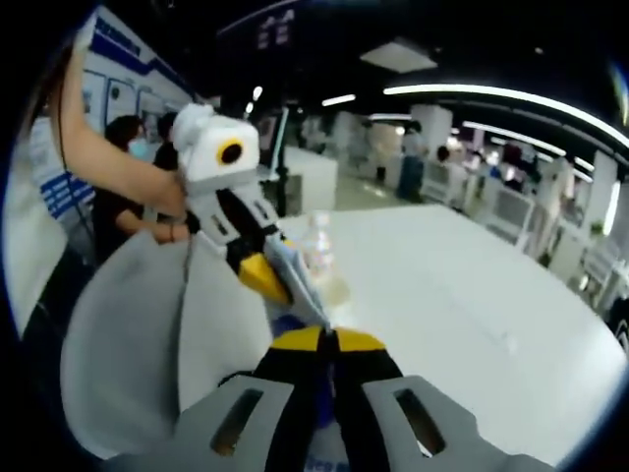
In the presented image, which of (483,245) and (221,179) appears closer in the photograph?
(221,179)

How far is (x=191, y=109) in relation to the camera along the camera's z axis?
13.3 centimetres

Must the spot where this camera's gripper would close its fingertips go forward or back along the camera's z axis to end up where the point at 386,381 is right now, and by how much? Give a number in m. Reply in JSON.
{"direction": "back", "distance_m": 0.070}

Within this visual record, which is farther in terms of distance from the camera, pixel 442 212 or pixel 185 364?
pixel 442 212

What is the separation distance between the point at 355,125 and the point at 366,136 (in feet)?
1.37

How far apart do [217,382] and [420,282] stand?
18.47 inches

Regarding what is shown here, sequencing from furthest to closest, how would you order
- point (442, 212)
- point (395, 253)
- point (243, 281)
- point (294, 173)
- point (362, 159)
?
point (362, 159)
point (294, 173)
point (442, 212)
point (395, 253)
point (243, 281)

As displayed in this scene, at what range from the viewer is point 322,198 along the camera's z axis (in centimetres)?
221.9

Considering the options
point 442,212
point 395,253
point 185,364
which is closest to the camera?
point 185,364

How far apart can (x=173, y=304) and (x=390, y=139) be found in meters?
5.17

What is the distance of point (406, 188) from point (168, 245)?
3.45 m

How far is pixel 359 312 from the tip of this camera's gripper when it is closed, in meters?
0.27

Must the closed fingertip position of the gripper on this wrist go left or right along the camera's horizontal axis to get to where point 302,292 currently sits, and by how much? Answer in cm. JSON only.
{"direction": "left", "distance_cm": 2.8}

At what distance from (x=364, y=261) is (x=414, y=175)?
3151 millimetres

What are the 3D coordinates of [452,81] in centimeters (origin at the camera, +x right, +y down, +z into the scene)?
(239.6, -292.5, 255.6)

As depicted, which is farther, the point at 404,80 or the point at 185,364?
the point at 404,80

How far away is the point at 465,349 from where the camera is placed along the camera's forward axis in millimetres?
283

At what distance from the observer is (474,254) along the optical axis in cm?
59.5

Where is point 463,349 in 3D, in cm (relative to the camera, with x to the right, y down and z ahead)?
(25.7, 21.1, 28.4)

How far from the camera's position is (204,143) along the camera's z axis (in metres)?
0.14

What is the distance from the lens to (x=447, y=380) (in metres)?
0.23

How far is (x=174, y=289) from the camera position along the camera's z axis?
35.3 centimetres

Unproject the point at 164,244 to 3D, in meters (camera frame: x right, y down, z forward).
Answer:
(-0.510, 0.026, 0.520)

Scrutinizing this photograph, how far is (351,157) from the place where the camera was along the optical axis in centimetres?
500.5

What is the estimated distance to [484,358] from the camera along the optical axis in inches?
10.02

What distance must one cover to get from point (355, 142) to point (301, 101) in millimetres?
1789

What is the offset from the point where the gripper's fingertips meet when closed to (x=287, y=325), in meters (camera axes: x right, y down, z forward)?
(-0.043, 0.020, 0.036)
